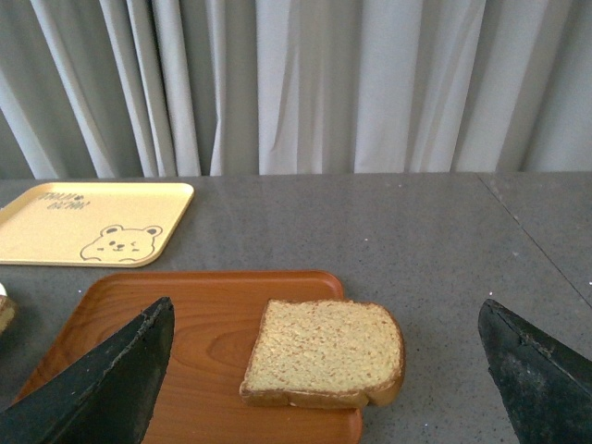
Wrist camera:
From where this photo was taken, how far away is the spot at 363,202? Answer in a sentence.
The depth is 62.0 cm.
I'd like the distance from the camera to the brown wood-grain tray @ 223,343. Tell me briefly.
Roughly 38.1 cm from the viewpoint.
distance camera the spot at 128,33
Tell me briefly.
Depth: 57.1 cm.
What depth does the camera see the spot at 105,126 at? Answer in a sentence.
That's 67.8 cm.
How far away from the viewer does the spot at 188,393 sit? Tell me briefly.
Roughly 33.6 cm from the viewpoint.
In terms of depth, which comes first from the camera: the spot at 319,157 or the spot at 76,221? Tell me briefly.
The spot at 76,221, by the look of it.
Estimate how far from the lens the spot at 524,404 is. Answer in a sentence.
I'd estimate 8.2 cm.
